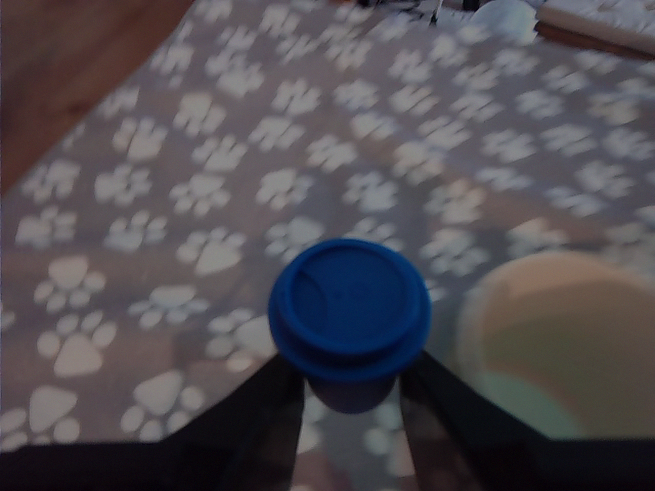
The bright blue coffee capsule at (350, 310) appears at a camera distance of 9 centimeters.
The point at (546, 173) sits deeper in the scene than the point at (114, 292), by 7 centimeters.
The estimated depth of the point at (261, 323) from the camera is 23 centimeters.
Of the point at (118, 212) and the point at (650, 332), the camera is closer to the point at (650, 332).
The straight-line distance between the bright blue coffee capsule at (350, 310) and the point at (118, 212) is 22 centimeters.
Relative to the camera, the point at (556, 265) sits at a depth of 17 centimeters.
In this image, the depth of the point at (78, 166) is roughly 29 centimeters.
